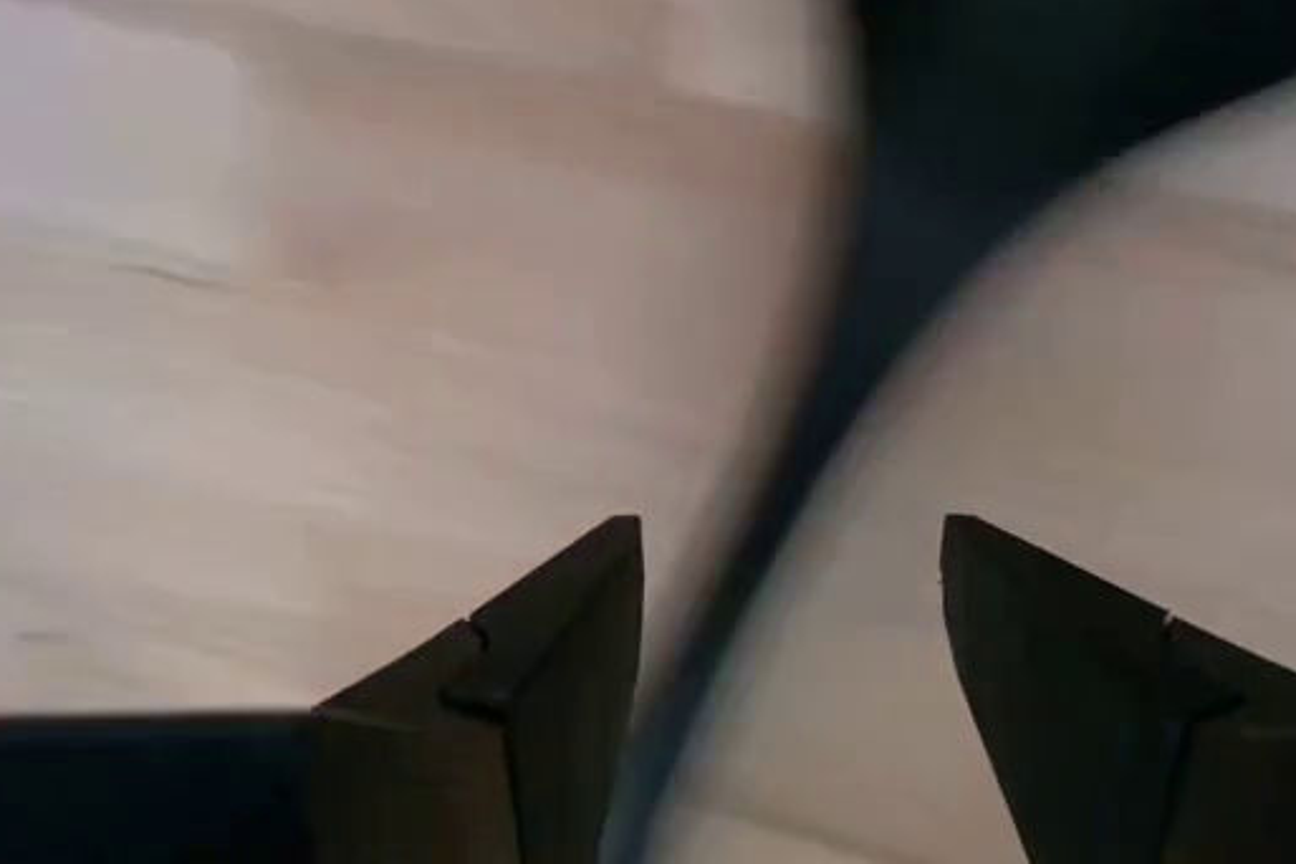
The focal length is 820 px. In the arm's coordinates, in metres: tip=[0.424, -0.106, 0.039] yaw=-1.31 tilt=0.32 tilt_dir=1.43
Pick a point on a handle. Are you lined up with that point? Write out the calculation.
Handle: at (779, 498)
Where the gripper would land: (847, 468)
Error right in the image ≈ -0.012 m
Error up in the image ≈ -0.007 m
Image right, in the arm's axes = (cos(yaw), sin(yaw)) = (cos(-1.31), sin(-1.31)) = (0.258, -0.966)
Image up, in the arm's axes = (-sin(yaw), cos(yaw)) = (0.966, 0.258)
Move = error right * image right + error up * image up = -0.012 * (0.258, -0.966) + (-0.007) * (0.966, 0.258) = (-0.010, 0.010) m
Goal = tip + move = (0.424, -0.106) + (-0.010, 0.010) = (0.414, -0.096) m
Distance to move = sqrt((-0.010)^2 + 0.010^2) = 0.014 m
Lined up (within 0.02 m)? 0.014 < 0.02, so yes
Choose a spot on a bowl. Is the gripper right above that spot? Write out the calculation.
Bowl: at (1095, 44)
Where the gripper would land: (847, 468)
Error right in the image ≈ 0.037 m
Error up in the image ≈ 0.071 m
Image right, in the arm's axes = (cos(yaw), sin(yaw)) = (cos(-1.31), sin(-1.31)) = (0.258, -0.966)
Image up, in the arm's axes = (-sin(yaw), cos(yaw)) = (0.966, 0.258)
Move = error right * image right + error up * image up = 0.037 * (0.258, -0.966) + 0.071 * (0.966, 0.258) = (0.078, -0.017) m
Goal = tip + move = (0.424, -0.106) + (0.078, -0.017) = (0.502, -0.123) m
Distance to move = sqrt(0.078^2 + (-0.017)^2) = 0.080 m
Lined up (within 0.02 m)? 0.080 >= 0.02, so no
